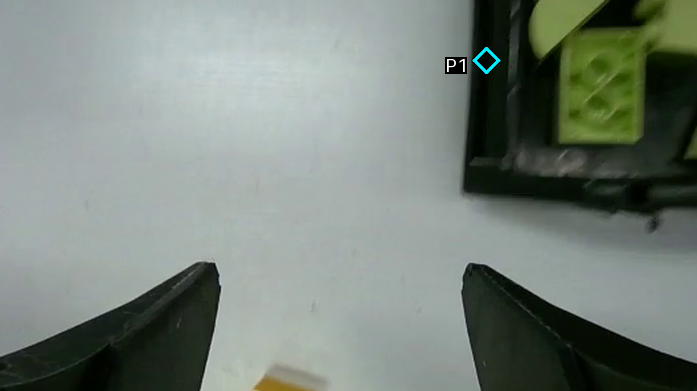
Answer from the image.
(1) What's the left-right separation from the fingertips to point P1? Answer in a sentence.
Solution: Relative to the jaws, the side-to-side position of point P1 is 0.062 meters to the right.
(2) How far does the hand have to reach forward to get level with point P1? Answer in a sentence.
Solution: Counting only the direction the gripper points, point P1 is ahead of the jaw tips by 0.109 meters.
